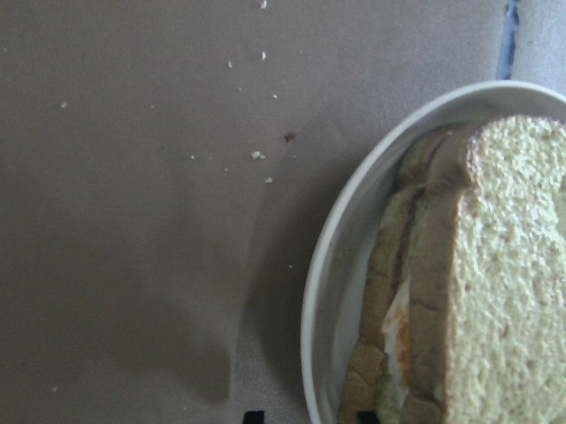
how far is the spot at pixel <557, 331> from the spot at pixel <415, 291> in real life
Options: 222 millimetres | 110 millimetres | 54 millimetres | 450 millimetres
=> 54 millimetres
Let me know the depth of the spot at pixel <237, 53>.
Options: 157 millimetres | 343 millimetres
=> 157 millimetres
If I'm looking through this camera, how far away is the spot at pixel <52, 145>?
Options: 137 millimetres | 251 millimetres | 75 millimetres
=> 137 millimetres
How far does the spot at pixel <142, 301> lie from the point of view of this shot?
Options: 152 millimetres | 305 millimetres | 613 millimetres | 76 millimetres
=> 152 millimetres
How far from the camera would you say the spot at pixel <557, 331> is?
Options: 147 millimetres | 89 millimetres | 245 millimetres
=> 147 millimetres
How far from the camera would you say the spot at pixel <208, 41> is?
Options: 270 millimetres | 153 millimetres
=> 153 millimetres
the camera and the spot at pixel <415, 291> more than 80 millimetres apart?
Options: No | Yes
=> Yes
